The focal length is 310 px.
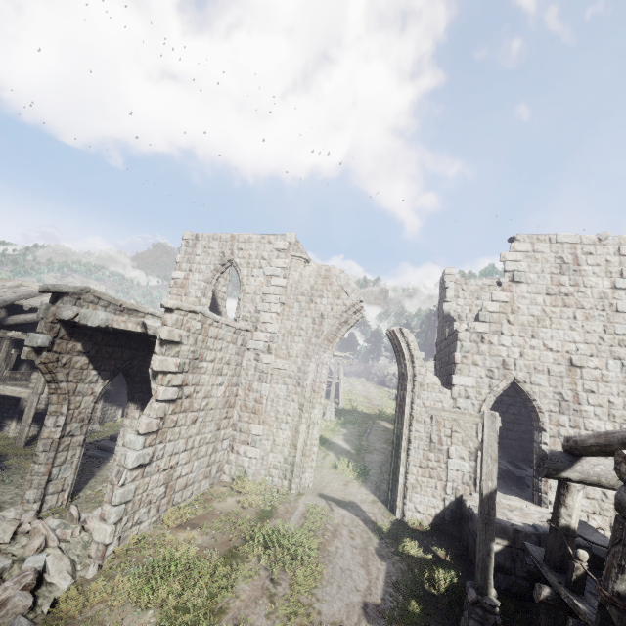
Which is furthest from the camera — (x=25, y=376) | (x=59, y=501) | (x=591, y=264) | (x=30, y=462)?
(x=25, y=376)

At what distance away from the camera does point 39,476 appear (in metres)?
9.01

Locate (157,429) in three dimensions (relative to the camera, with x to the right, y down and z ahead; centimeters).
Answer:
(-442, 333, 892)

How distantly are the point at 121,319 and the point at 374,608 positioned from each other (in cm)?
976

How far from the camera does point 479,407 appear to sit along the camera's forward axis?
11.3 metres

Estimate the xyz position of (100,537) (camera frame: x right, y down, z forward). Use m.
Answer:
(-5.12, 5.40, 7.54)

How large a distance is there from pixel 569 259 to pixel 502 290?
2.61 meters

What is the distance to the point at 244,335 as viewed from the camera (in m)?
13.2

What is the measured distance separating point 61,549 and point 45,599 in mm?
1266

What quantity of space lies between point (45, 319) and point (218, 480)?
27.0 ft

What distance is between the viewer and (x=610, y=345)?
1076cm

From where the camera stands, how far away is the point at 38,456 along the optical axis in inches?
357

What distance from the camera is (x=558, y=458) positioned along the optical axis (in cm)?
637

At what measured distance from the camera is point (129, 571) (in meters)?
7.37

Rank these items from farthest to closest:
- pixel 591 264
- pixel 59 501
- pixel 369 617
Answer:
pixel 591 264
pixel 59 501
pixel 369 617

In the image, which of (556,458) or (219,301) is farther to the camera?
(219,301)

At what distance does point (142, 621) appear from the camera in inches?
245

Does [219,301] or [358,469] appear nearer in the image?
[358,469]

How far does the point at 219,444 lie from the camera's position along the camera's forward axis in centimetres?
1213

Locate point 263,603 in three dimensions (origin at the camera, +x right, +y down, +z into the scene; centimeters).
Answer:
(-108, 633, 683)

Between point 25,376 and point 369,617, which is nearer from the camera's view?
point 369,617

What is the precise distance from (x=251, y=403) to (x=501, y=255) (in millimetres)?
11557

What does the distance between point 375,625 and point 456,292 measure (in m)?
15.1
